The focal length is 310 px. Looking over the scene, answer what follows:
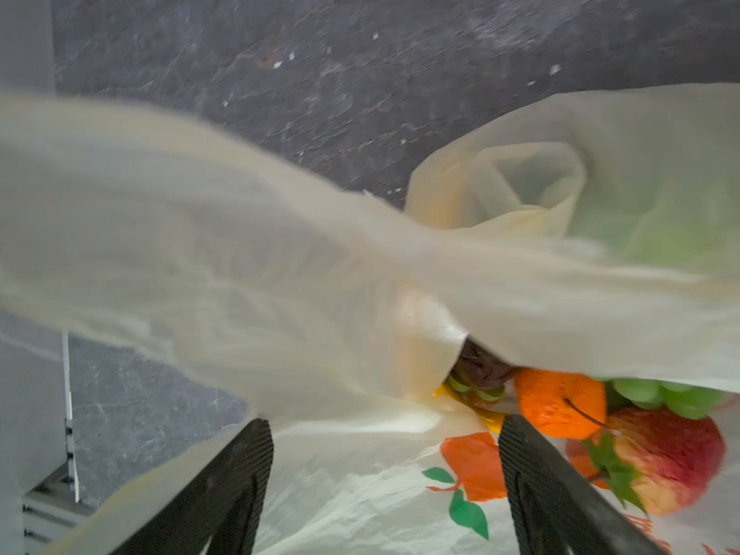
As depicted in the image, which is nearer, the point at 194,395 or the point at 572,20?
the point at 572,20

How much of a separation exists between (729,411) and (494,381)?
5.97 inches

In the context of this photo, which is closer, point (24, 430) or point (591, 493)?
point (591, 493)

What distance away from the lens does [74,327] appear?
14.16 inches

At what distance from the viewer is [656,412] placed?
18.0cm

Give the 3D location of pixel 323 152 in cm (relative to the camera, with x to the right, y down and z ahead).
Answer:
(-3.7, -9.8, 25.7)

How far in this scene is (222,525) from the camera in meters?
0.08

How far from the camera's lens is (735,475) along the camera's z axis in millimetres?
194

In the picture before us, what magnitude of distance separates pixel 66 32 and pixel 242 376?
0.38m

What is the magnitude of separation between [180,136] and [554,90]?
31.7cm

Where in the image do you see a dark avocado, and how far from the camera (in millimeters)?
(481,368), 187 millimeters

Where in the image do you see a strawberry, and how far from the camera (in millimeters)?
[663, 461], 166 millimeters

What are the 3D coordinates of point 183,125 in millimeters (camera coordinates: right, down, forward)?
(-172, -133, 292)

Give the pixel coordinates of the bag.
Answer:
(182, 240)

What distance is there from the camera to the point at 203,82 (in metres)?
0.28

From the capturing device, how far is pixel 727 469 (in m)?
0.19

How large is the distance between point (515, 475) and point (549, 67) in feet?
0.78

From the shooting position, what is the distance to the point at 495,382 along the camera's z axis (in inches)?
7.50

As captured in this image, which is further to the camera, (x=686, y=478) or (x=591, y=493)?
(x=686, y=478)

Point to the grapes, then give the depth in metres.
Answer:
(670, 397), 0.166 metres

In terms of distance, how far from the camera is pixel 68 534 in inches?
15.17
